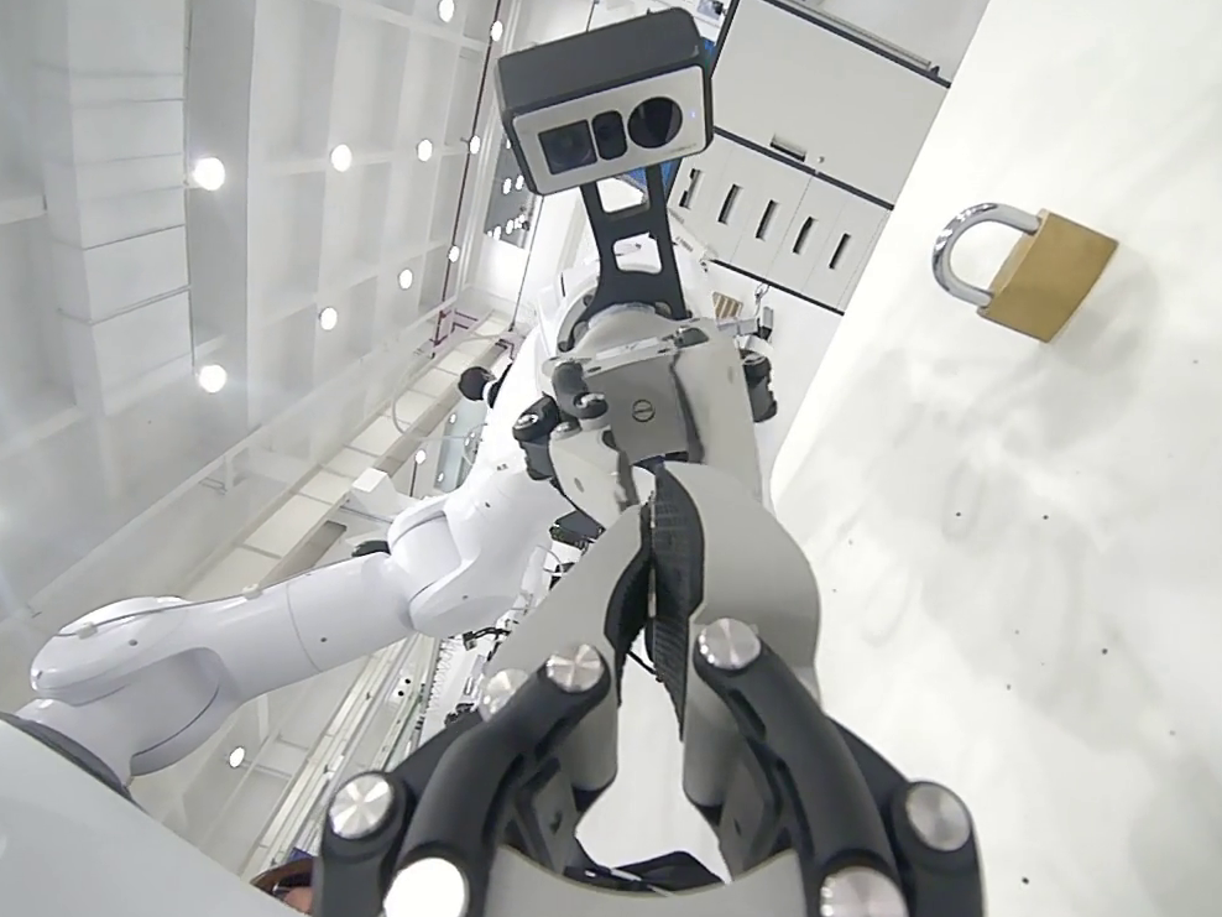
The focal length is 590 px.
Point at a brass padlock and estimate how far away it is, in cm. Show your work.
Pixel: (1058, 260)
Endpoints: (943, 231), (1086, 295)
Size in pixels = √((1086 - 943)² + (295 - 231)²) = 157 px
True size ≈ 6.3 cm
Distance from the camera = focal length · true size / size in pixels = 590 · 6.3 / 157 = 23.7 cm
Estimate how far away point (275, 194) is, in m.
4.152
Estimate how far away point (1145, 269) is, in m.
0.204
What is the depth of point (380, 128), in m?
4.922
